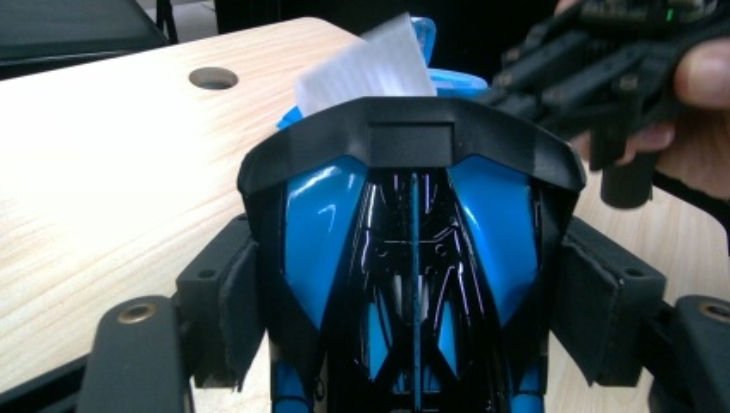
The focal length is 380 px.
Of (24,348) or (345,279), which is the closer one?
(345,279)

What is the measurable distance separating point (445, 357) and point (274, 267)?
0.038 meters

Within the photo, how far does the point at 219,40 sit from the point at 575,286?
1.641ft

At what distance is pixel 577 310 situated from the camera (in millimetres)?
70

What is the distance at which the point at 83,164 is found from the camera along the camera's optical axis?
0.914ft

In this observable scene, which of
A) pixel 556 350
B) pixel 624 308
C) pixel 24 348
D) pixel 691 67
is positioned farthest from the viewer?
pixel 556 350

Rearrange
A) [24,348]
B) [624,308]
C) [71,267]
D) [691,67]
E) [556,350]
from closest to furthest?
[624,308], [691,67], [24,348], [71,267], [556,350]

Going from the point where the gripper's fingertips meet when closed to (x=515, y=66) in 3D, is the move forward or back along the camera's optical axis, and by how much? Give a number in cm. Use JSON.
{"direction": "forward", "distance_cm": 5.2}

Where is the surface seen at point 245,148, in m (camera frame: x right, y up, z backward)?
(-0.106, 0.051, -0.329)

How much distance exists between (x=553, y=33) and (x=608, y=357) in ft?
0.522

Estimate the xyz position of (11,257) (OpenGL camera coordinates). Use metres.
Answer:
(-0.209, -0.030, -0.219)

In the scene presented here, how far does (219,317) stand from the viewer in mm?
65

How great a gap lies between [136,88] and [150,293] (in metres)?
0.236

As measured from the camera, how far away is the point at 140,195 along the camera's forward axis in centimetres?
26.9

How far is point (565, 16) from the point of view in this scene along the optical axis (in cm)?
16.9

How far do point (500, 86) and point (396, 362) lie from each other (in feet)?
0.434

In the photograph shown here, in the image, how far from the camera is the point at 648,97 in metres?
0.132

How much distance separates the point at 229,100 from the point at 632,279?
0.383 m

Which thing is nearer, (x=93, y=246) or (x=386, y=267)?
(x=386, y=267)

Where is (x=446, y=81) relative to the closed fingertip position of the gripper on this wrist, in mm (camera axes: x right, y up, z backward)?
(58, 111, -197)

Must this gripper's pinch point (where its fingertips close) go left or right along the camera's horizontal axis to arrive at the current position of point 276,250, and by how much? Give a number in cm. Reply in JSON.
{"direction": "left", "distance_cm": 2.7}

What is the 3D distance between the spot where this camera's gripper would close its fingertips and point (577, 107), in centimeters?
7.9

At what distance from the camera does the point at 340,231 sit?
7.4 cm

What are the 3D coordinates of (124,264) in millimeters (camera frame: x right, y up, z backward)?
(-149, -36, -230)

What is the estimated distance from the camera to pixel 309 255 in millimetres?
75

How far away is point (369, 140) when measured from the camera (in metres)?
0.071

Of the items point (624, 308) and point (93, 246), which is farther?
point (93, 246)
